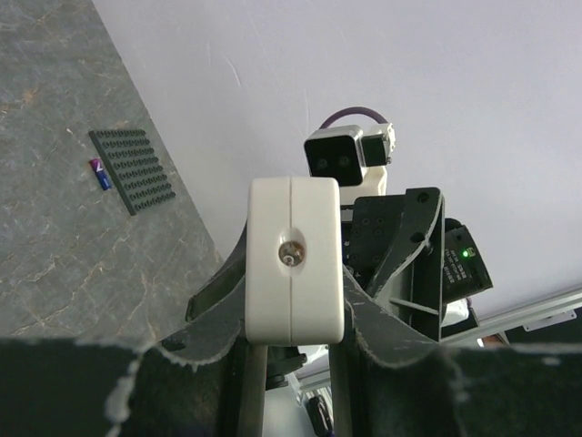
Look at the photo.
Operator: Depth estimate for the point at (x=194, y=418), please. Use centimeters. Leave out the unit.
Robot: 5.5
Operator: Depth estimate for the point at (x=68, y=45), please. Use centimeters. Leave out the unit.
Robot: 57.9
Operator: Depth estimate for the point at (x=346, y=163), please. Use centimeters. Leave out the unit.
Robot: 29.5
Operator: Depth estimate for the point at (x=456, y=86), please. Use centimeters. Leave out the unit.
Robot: 69.7
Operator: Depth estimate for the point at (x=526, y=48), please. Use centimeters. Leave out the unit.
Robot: 66.5
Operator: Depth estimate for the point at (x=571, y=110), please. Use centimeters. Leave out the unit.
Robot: 68.1
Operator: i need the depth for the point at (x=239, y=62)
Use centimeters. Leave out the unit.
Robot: 73.7
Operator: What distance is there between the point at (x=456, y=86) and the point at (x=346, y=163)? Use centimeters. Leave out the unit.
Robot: 51.6
